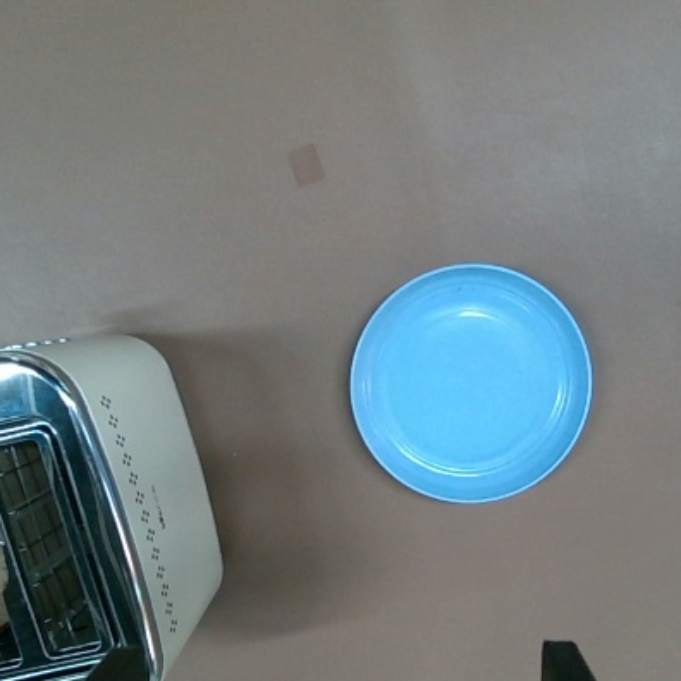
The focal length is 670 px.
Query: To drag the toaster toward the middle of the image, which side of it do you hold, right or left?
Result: right
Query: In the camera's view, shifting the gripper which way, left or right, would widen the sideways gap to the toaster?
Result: right
